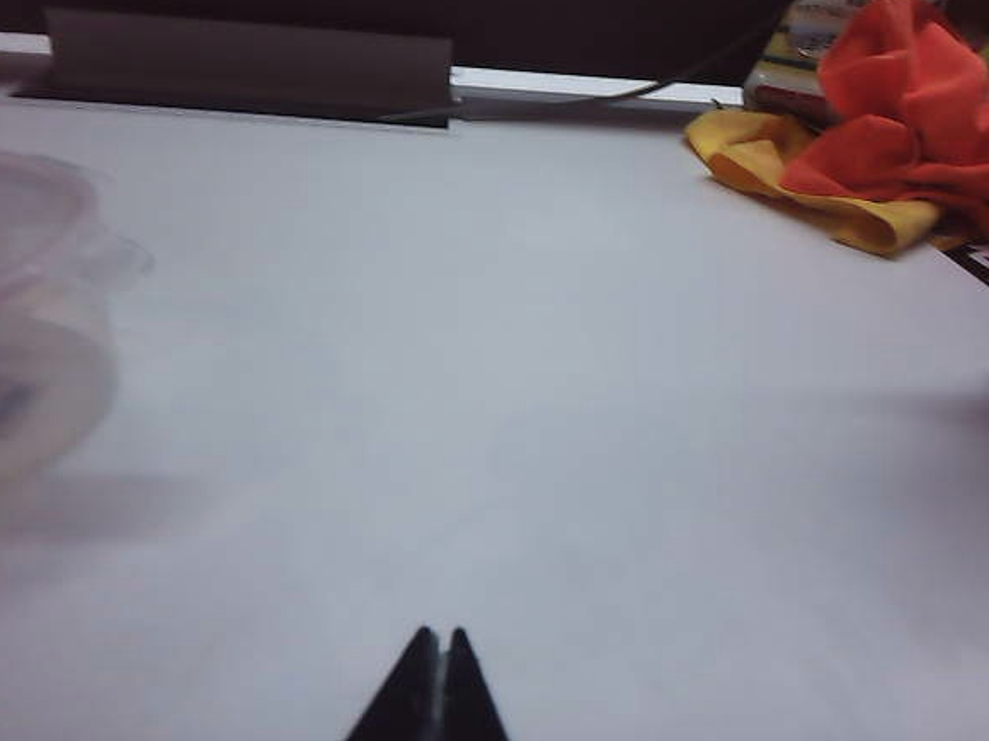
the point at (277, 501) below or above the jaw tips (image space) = Above.
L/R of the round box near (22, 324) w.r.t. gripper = Left.
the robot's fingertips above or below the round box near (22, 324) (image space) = Below.
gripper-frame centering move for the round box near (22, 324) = Left: 237 mm, down: 117 mm.
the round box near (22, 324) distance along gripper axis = 263 mm.
